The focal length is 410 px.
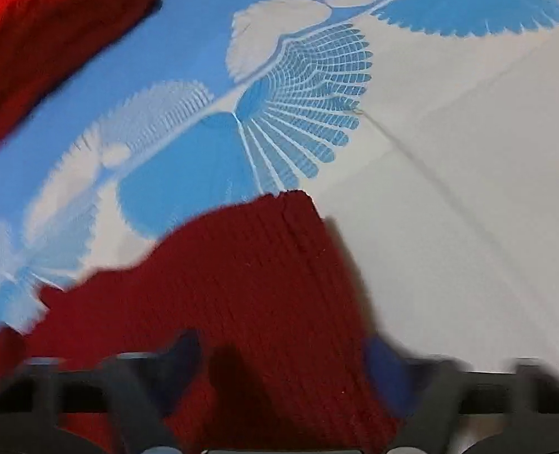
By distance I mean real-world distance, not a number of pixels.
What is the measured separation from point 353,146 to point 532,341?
179 millimetres

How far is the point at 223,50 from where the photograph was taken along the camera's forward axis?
18.49 inches

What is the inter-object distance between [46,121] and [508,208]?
0.736m

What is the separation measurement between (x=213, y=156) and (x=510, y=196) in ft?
0.796

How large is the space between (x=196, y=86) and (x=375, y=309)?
338 millimetres

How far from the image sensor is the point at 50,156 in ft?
1.809

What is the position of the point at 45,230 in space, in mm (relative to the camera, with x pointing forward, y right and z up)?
(437, -278, -3)

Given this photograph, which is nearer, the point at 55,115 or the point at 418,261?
the point at 418,261

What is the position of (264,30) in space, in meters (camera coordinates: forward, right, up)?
(0.454, -0.019, 0.234)

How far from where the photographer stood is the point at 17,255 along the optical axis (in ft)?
1.461

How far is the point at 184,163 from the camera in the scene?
1.220 ft

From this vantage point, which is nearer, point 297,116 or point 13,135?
point 297,116

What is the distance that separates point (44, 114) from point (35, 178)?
22.6 cm

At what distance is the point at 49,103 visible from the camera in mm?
714

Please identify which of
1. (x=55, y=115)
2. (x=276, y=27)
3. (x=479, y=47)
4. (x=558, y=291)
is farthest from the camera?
(x=55, y=115)

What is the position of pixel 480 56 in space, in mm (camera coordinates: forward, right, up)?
(280, 158, 136)

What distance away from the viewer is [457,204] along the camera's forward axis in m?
0.226

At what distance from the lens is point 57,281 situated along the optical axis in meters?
0.370

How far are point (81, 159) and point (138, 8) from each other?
0.404 m

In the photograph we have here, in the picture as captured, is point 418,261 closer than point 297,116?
Yes

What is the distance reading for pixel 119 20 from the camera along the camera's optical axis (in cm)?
69.4

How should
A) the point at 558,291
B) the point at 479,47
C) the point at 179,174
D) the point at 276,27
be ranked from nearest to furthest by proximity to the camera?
the point at 558,291 < the point at 479,47 < the point at 179,174 < the point at 276,27

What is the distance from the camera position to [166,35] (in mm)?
595
